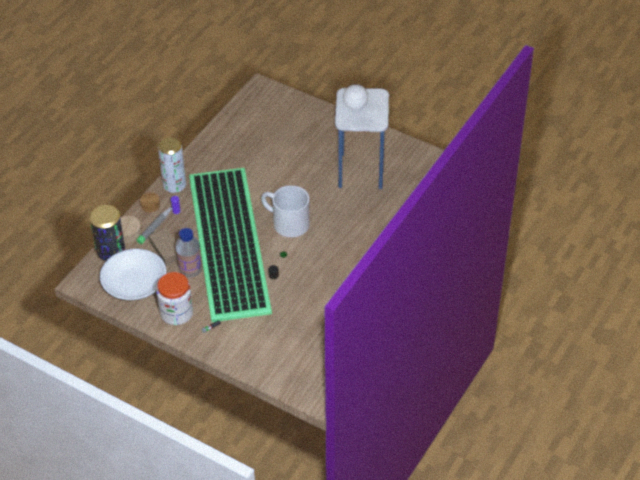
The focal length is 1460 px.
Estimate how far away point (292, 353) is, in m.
3.06
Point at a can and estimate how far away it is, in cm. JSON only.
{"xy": [107, 231], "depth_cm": 315.6}
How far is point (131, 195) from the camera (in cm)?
428.2
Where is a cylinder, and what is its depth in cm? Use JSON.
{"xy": [130, 228], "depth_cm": 326.9}
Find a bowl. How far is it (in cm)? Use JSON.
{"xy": [132, 274], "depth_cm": 320.5}
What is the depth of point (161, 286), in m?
3.06
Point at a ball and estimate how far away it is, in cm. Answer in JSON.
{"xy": [355, 97], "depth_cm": 321.4}
